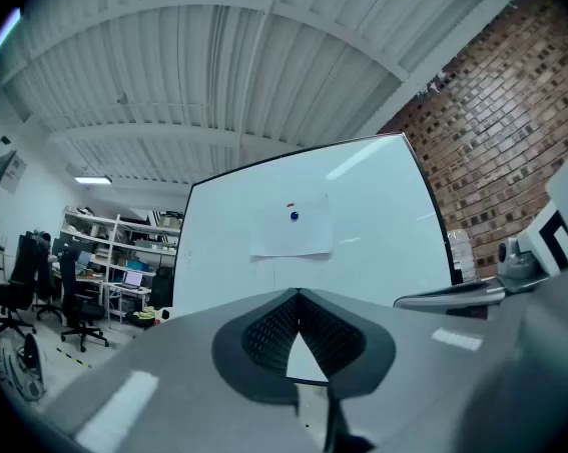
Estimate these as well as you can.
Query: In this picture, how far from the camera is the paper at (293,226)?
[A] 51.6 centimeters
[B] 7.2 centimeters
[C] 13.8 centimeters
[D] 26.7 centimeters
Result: A
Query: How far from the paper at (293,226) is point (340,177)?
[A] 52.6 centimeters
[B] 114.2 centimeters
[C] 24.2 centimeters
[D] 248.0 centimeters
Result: C
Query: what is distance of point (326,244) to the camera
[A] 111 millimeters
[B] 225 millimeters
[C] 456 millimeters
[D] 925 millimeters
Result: C
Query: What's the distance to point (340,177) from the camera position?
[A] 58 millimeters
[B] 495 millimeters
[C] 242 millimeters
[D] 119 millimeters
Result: B
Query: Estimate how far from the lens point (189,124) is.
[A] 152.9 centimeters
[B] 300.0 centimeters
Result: A
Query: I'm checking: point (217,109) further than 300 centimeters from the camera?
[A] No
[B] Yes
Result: A
